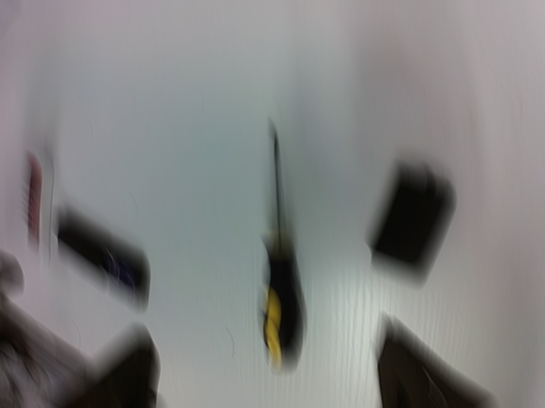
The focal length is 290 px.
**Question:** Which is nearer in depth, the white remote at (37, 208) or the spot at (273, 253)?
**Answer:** The spot at (273, 253).

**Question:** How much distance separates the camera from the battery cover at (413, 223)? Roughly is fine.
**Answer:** Around 161 millimeters.

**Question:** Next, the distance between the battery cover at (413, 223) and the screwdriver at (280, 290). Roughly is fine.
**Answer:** Around 93 millimeters.

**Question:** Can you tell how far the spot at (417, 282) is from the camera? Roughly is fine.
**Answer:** Around 165 millimeters.

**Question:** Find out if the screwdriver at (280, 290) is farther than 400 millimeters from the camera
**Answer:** No.

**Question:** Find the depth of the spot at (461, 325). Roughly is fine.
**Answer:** Around 154 millimeters.

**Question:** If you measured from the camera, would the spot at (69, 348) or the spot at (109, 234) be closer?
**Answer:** The spot at (109, 234).

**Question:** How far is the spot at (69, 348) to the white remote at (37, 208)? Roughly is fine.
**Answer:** Around 211 millimeters.

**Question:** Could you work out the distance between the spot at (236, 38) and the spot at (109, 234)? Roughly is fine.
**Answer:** Around 217 millimeters.

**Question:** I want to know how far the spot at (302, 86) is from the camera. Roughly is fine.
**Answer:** Around 185 millimeters.

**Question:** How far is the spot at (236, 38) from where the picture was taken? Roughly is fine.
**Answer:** Around 201 millimeters.

